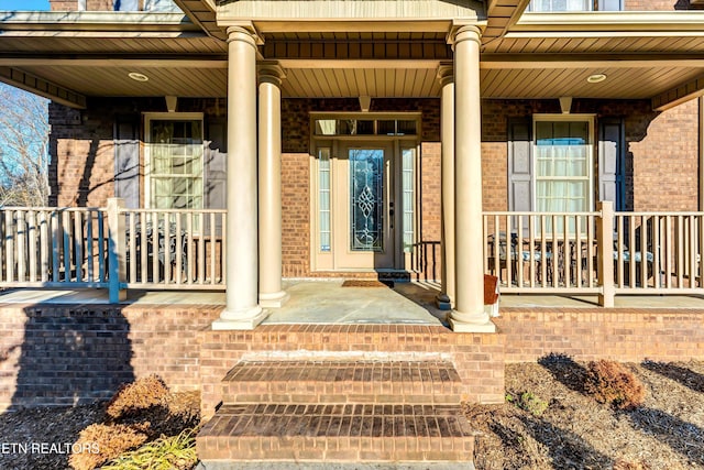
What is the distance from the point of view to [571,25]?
344 centimetres

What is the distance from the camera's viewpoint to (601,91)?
496 centimetres

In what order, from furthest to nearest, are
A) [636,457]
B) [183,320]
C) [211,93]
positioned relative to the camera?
[211,93] → [183,320] → [636,457]

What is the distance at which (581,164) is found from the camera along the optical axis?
213 inches

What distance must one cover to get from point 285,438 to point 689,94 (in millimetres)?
5855

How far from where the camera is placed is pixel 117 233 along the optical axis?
3748 mm

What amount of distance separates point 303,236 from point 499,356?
127 inches

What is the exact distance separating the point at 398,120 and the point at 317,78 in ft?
5.03

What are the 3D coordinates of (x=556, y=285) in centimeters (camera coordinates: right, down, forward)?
(210, 52, 388)

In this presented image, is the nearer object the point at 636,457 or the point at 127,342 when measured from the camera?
the point at 636,457

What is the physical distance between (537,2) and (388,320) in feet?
15.2

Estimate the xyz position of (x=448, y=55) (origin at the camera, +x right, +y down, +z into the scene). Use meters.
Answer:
(0.95, -1.77, 3.73)

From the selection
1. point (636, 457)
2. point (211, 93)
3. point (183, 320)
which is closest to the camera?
point (636, 457)

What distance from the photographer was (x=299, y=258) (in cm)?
541

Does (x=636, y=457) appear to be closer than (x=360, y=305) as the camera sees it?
Yes

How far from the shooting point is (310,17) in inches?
124

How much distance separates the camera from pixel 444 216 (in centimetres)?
378

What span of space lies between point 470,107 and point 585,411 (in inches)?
97.7

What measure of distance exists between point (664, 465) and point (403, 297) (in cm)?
240

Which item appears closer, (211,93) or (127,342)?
(127,342)

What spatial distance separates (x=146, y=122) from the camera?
5.40 m

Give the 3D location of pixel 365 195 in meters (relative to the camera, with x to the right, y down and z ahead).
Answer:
(0.20, -0.59, 5.58)

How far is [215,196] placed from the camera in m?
5.32
